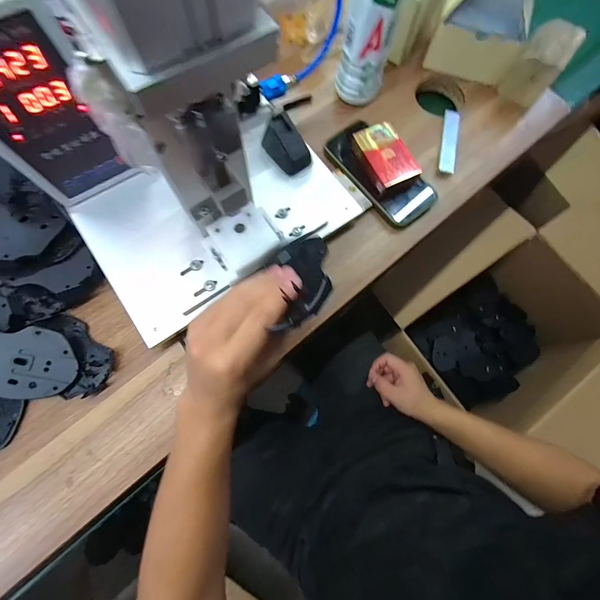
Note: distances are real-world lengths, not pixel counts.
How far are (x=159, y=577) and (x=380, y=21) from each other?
0.613m

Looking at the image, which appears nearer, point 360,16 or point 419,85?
point 360,16

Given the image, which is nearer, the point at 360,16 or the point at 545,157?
the point at 360,16

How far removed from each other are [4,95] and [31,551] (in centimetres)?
41.5

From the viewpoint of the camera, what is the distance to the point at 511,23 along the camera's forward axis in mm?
422

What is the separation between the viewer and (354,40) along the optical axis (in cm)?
37.7

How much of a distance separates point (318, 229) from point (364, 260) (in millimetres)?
78

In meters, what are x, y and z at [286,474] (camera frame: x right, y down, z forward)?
(-0.023, 0.302, 0.508)

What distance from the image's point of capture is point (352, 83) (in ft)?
1.383

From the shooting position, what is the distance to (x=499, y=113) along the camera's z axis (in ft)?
1.509

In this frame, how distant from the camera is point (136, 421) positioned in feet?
1.070

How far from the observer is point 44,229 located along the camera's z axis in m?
0.354

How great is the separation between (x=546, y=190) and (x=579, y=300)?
35.0 centimetres

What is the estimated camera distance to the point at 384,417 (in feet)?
1.643

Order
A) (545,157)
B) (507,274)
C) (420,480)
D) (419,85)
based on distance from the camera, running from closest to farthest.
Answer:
(420,480) → (419,85) → (545,157) → (507,274)

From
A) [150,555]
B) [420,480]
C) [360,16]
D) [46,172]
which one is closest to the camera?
[150,555]

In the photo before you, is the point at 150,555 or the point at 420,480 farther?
the point at 420,480

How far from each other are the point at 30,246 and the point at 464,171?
1.897 ft

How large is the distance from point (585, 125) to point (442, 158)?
827mm

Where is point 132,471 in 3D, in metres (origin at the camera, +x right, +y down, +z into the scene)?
(-0.178, 0.183, 0.312)

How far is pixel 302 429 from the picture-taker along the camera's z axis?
0.611 metres

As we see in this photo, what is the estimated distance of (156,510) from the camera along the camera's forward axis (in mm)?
263

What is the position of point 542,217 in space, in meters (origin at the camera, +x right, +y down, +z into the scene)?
(0.805, -0.275, 0.974)
